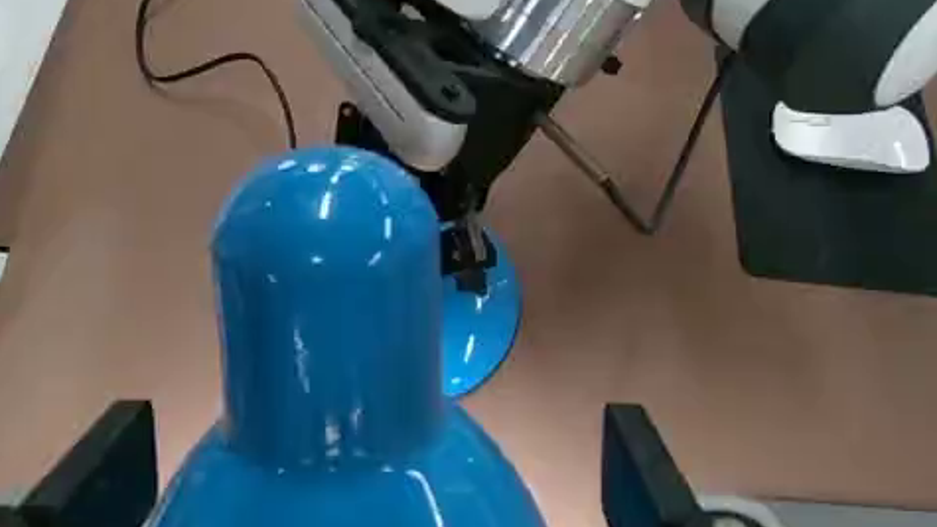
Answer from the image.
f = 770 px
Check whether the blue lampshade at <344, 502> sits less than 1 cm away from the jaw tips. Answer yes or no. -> No.
